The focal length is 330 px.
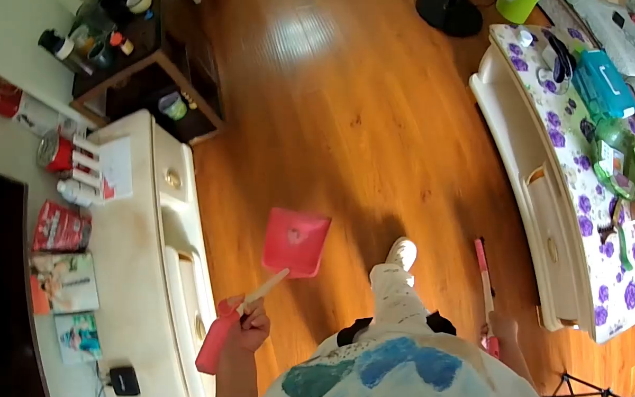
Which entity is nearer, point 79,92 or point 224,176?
point 79,92

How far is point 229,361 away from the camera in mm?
427

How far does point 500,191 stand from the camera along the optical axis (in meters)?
1.32

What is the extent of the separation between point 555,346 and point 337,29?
75.30 inches

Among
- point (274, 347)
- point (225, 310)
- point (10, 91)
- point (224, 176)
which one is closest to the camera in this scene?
point (225, 310)

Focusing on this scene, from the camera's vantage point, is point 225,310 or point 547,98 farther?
point 547,98

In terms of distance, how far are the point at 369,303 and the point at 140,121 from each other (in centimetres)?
110.4

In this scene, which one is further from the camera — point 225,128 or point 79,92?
point 225,128

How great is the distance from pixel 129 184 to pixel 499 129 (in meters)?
1.49

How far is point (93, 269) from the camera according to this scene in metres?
0.90

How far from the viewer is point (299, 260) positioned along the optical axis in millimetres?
1147

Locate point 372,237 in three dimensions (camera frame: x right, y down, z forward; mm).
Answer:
(225, 156, 1319)

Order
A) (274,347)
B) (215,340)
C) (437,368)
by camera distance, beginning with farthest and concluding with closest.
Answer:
1. (274,347)
2. (215,340)
3. (437,368)

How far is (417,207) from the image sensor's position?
1328 millimetres

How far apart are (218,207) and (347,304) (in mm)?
708

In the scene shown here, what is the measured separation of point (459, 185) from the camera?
1345mm

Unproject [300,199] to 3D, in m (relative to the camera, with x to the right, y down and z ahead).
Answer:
(-0.075, 0.003, 1.400)

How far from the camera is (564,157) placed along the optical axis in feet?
2.79

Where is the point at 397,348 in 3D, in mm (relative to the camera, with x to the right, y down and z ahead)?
(90, 159, 319)

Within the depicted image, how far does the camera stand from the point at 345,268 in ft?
4.17

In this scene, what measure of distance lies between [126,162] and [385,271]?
0.98 meters

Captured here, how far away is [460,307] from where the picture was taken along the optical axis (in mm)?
1181

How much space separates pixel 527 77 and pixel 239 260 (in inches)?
53.49
